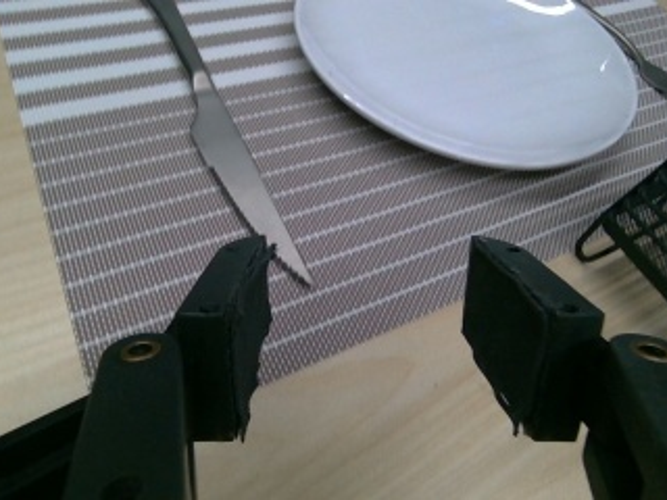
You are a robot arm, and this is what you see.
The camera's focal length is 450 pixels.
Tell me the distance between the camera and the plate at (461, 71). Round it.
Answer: approx. 10 inches
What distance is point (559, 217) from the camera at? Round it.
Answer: approx. 9 inches
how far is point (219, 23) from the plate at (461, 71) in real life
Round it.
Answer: approx. 6 inches
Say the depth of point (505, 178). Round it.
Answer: approx. 9 inches
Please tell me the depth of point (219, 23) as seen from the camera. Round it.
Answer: approx. 10 inches
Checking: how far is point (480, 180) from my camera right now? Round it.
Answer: approx. 9 inches
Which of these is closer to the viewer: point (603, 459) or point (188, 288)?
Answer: point (603, 459)
